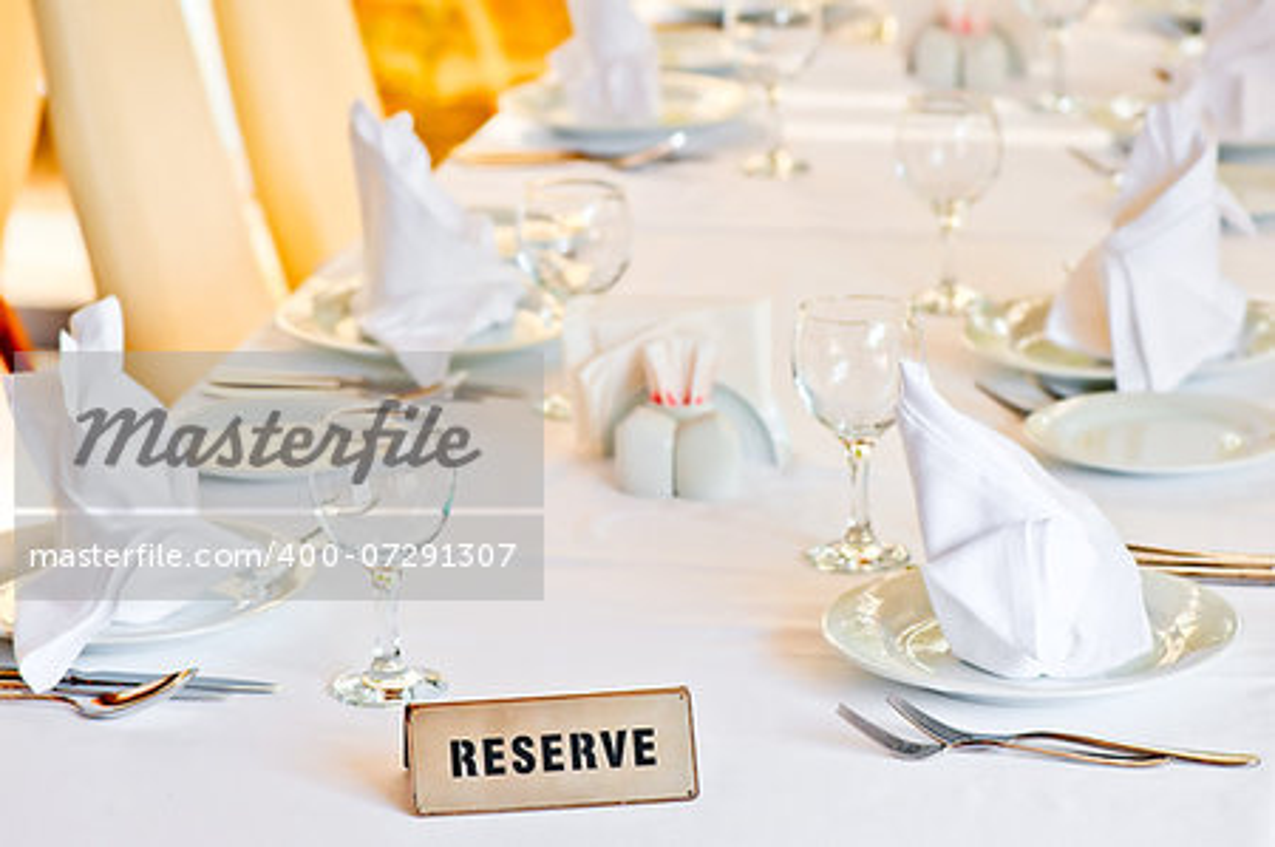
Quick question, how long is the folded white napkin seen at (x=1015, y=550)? About 0.6 ft, I think.
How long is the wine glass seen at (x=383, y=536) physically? Roughly 0.5 ft.
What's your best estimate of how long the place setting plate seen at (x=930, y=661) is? Maybe 0.7 ft.
